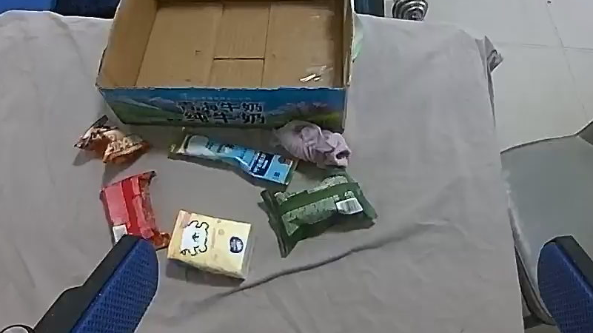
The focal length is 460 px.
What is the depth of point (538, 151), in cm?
92.3
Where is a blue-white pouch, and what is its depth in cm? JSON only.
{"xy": [236, 157], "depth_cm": 57.1}
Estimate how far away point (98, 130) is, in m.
0.550
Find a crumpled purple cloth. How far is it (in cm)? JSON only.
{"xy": [315, 141], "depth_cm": 55.3}
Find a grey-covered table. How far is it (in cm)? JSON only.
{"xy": [351, 316], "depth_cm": 47.8}
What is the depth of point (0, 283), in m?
0.440
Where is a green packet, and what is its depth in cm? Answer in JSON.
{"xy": [318, 209], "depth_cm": 51.5}
